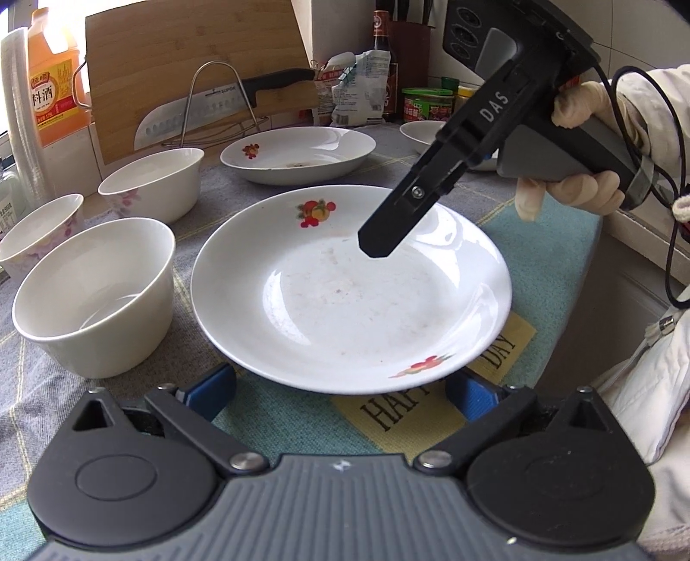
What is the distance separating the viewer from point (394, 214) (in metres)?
0.137

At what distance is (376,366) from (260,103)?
1.401ft

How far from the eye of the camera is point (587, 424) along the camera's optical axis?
66mm

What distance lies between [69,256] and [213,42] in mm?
388

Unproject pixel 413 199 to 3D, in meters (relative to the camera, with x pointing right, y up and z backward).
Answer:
(0.031, 0.038, -0.130)

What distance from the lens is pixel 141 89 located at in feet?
0.976

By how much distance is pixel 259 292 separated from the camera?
186 millimetres

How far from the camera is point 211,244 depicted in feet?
0.607

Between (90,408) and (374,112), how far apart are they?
594 mm

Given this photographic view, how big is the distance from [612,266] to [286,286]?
56.4 centimetres

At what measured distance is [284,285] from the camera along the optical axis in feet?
0.636

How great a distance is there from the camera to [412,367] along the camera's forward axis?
0.139 metres

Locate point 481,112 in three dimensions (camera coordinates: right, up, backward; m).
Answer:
(0.052, 0.067, -0.099)

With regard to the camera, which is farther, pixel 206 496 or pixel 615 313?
pixel 615 313

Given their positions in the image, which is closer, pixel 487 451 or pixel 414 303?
pixel 487 451

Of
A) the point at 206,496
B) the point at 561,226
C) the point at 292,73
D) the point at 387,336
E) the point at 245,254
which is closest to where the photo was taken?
the point at 206,496

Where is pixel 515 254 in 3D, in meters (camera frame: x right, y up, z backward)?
(0.139, 0.028, -0.229)

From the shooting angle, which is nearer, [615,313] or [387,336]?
[387,336]

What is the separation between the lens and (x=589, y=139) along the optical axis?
0.129 meters

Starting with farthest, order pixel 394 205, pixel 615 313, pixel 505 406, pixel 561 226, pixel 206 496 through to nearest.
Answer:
pixel 615 313, pixel 561 226, pixel 394 205, pixel 505 406, pixel 206 496

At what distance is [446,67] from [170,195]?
2.102 feet

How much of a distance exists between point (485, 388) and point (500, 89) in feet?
0.383

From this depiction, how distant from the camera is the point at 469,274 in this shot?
0.607ft
